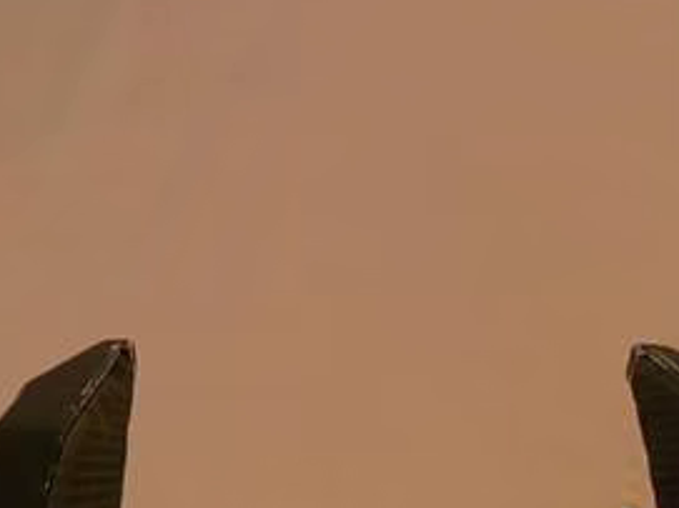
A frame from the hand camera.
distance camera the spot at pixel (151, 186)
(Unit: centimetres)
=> approx. 59.2 centimetres
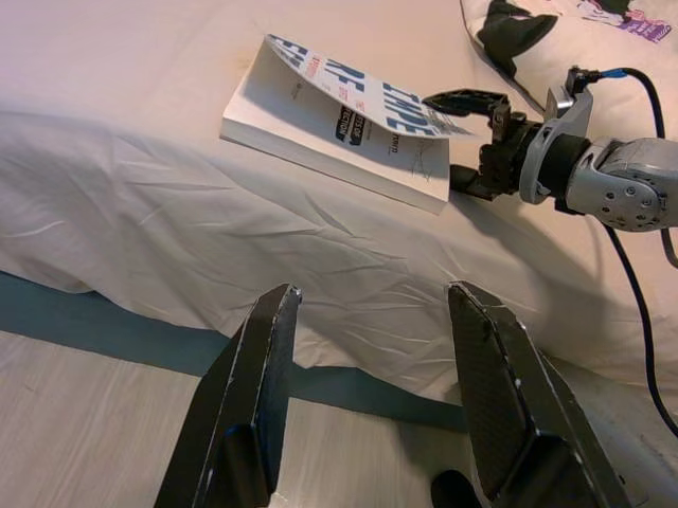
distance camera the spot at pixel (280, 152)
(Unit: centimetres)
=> approx. 33.3 centimetres
